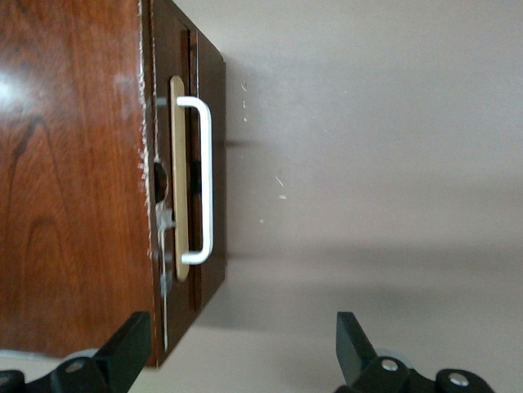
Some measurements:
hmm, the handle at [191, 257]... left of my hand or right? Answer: Pretty sure it's left.
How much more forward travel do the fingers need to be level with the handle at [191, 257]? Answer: About 15.7 cm, forward only.
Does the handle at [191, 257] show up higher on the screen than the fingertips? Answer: Yes.
